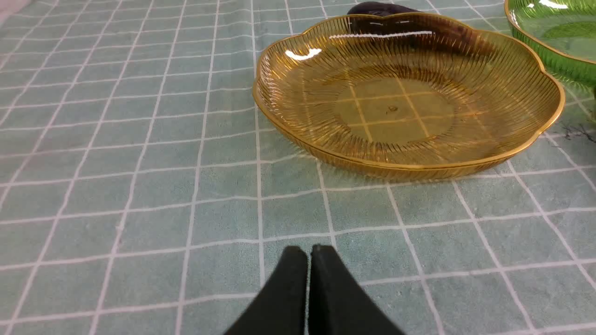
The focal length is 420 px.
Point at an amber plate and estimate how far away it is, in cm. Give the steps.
Position in the image: (298, 139)
Edges: (257, 62), (548, 127)
Apparent size = sqrt((548 - 257)^2 + (127 - 62)^2) = 298 px
Real size ≈ 23.4 cm
Distance = focal length * real size / apparent size = 420 * 23.4 / 298 = 33.0 cm
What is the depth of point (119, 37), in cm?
51.2
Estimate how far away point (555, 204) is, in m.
0.289
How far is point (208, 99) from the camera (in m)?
0.404
